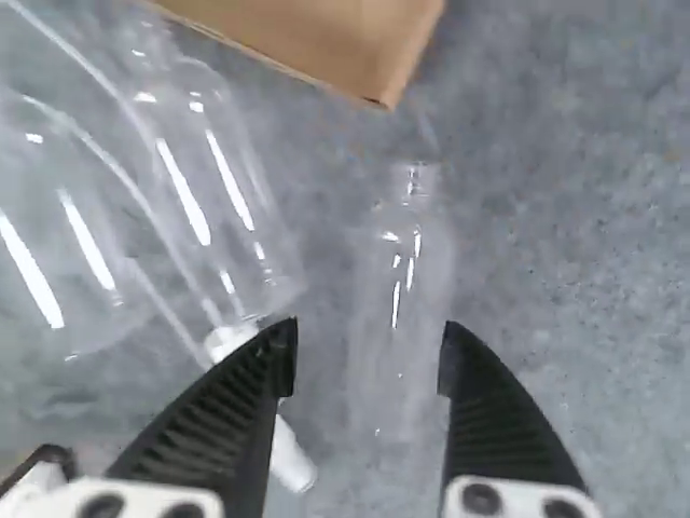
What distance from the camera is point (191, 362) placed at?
23.0 centimetres

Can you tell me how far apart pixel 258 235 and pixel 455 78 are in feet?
0.35

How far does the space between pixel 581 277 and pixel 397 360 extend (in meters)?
0.10

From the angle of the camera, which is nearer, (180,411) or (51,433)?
(180,411)

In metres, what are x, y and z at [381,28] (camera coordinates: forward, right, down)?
(0.191, 0.011, -0.091)

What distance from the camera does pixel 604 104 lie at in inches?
8.07

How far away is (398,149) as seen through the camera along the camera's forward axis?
206 millimetres

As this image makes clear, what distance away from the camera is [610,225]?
0.22 metres

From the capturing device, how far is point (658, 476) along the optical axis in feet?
0.88

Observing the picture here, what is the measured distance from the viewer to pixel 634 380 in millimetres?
248

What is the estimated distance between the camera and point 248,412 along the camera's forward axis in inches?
3.97

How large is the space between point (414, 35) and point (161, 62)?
0.341 ft

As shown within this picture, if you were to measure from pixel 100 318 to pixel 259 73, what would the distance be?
0.425 feet

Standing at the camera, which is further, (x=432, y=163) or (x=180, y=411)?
(x=432, y=163)

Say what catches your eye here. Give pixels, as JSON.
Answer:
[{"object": "slim clear bottle", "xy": [399, 313]}]

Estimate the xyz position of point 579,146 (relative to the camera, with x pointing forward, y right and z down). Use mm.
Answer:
(209, 97, -49)

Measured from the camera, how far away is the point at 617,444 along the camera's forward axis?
0.851ft
